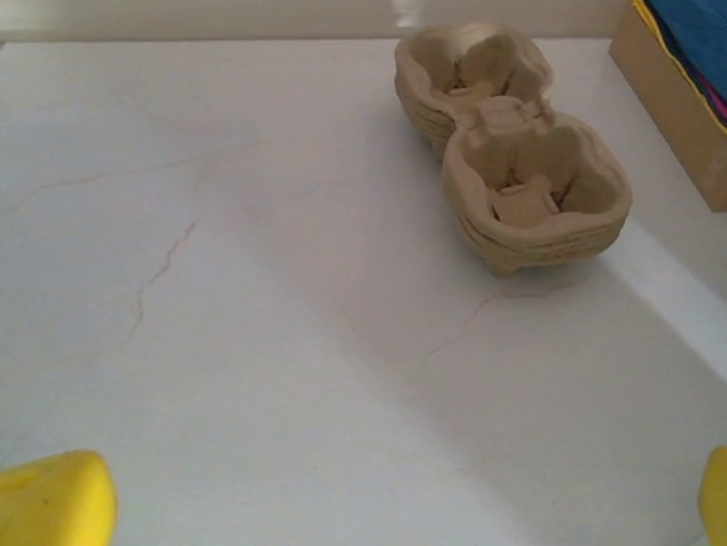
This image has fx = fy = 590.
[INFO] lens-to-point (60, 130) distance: 481 mm
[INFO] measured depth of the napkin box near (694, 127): 420 mm
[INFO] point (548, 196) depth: 388 mm
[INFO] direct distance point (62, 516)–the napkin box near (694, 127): 465 mm
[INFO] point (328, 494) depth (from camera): 312 mm
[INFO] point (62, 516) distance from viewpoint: 85 mm
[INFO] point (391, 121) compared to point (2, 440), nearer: Point (2, 440)
